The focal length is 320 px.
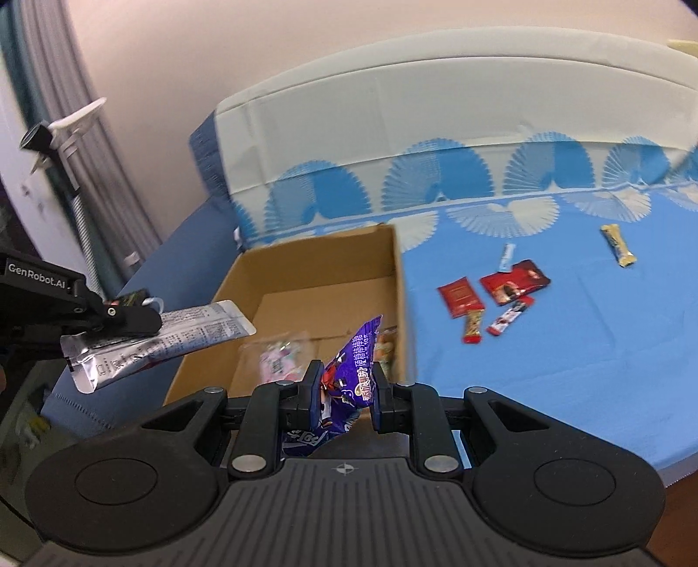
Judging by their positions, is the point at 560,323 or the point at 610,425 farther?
the point at 560,323

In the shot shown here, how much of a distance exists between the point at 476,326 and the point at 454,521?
0.446 m

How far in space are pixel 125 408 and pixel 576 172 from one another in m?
1.036

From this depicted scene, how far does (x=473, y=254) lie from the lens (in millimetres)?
588

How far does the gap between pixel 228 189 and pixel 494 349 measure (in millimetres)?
687

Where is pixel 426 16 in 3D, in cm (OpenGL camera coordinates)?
(20.8, 71.1, -60.0)

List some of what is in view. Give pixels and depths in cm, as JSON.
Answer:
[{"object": "beige bar", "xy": [617, 245], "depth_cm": 45.4}, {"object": "purple snack bag", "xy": [349, 375], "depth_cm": 11.9}, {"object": "open cardboard box", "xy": [399, 279], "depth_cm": 39.7}]

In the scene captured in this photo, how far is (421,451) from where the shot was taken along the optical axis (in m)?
0.061

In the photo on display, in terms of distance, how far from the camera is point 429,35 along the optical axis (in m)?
0.546

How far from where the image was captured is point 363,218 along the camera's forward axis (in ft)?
2.531

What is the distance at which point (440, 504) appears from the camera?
0.147 feet

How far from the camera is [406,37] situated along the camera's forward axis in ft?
1.838

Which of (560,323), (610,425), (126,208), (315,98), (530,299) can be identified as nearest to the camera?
(610,425)

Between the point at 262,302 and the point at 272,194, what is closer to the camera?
the point at 262,302

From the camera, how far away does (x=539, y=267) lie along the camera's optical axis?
1.671ft

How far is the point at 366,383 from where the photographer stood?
0.377 feet

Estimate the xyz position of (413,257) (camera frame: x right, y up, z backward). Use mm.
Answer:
(134, 69, -642)

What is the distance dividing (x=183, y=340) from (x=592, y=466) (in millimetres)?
233
